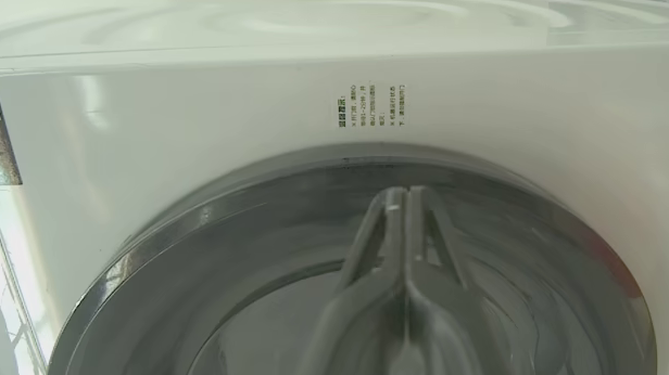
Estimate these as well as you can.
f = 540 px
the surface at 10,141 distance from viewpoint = 404 millimetres
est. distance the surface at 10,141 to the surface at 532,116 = 370 millimetres
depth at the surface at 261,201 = 390 millimetres
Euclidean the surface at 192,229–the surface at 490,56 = 246 millimetres
